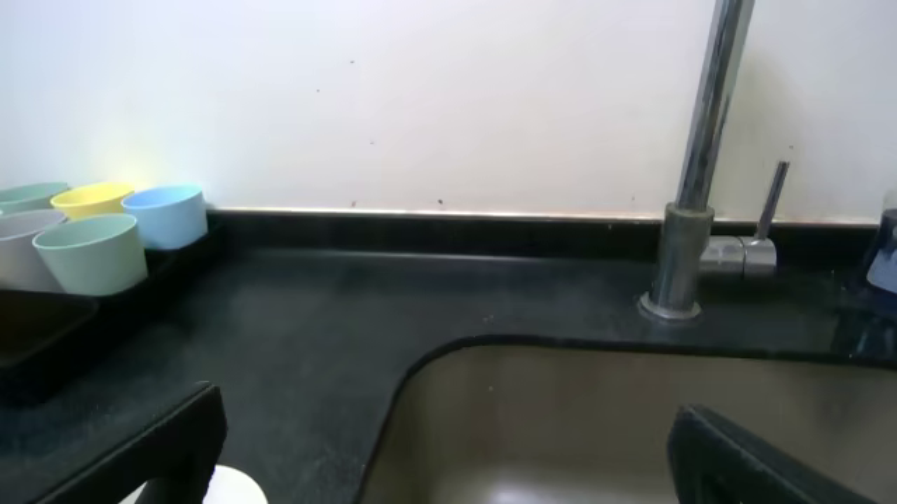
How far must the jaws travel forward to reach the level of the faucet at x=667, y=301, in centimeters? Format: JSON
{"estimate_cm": 25.3}
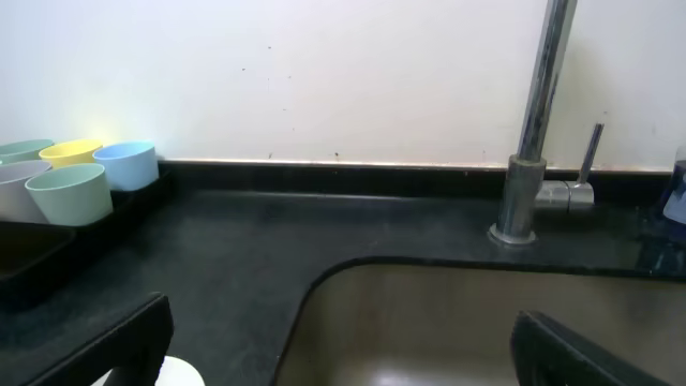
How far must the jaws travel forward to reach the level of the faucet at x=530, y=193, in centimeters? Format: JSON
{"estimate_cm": 25.4}
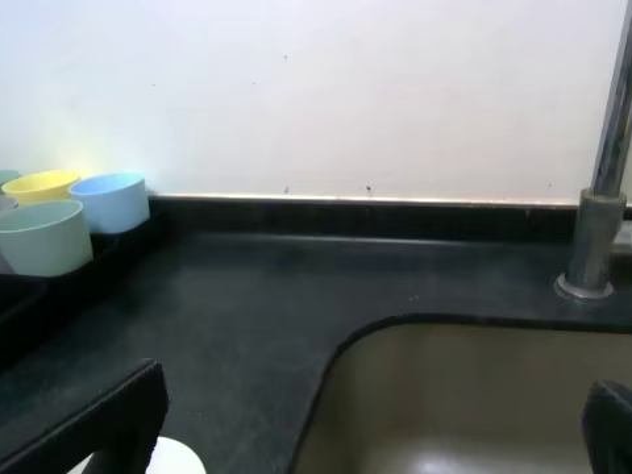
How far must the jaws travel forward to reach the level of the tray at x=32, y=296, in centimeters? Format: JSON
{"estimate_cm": 21.4}
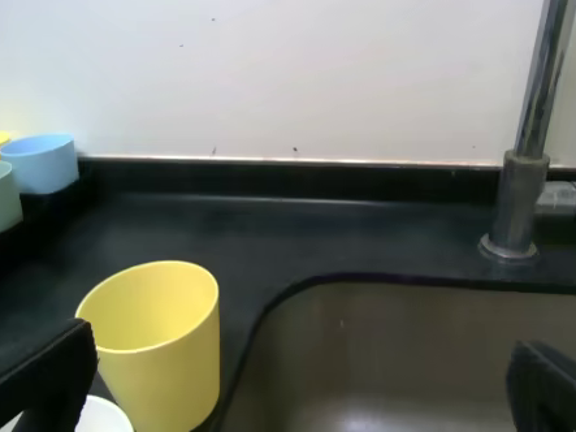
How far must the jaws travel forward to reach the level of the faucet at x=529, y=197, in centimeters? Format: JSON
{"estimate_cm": 25.4}
